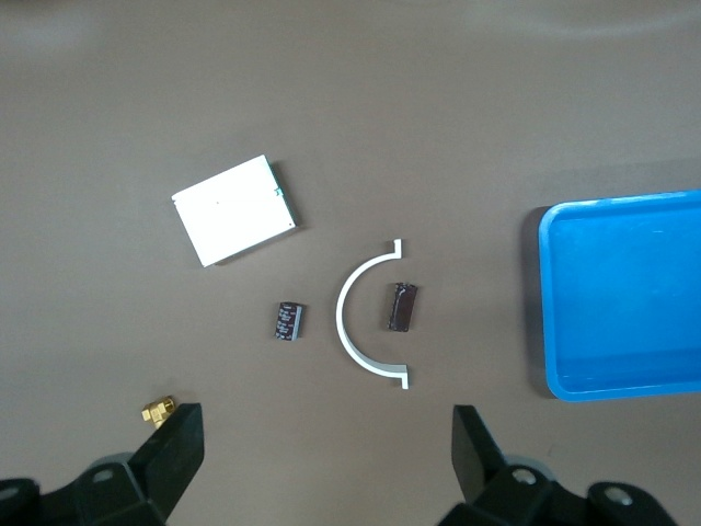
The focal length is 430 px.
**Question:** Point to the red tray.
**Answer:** No red tray in view.

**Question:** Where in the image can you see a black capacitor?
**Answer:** column 290, row 320

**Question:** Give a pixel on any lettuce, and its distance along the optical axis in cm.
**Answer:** Not in this picture.

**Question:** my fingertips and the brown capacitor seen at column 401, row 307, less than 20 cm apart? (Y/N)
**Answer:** N.

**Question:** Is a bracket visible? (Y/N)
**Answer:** Y.

